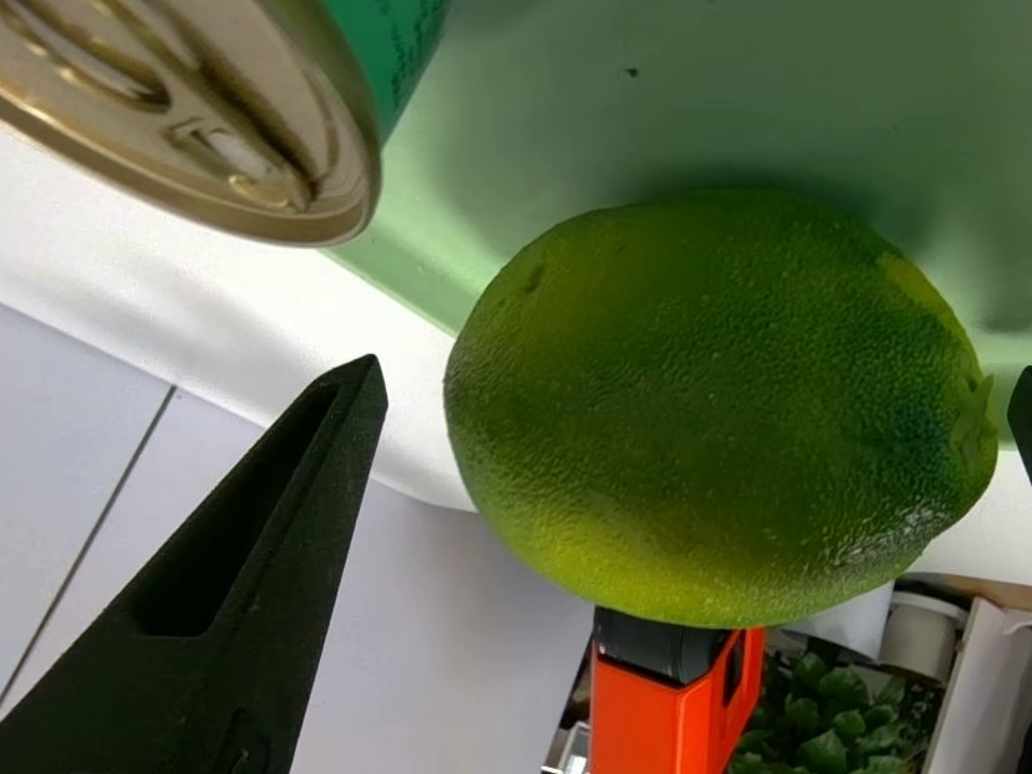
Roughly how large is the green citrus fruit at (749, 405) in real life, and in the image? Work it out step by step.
True size ≈ 6.9 cm
Edge pixels: (456, 459), (979, 364)
Apparent size = √((979 − 456)² + (459 − 364)²) = 532 px
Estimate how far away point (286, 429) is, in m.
0.10
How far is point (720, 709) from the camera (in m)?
0.46
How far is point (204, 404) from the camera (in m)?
0.54
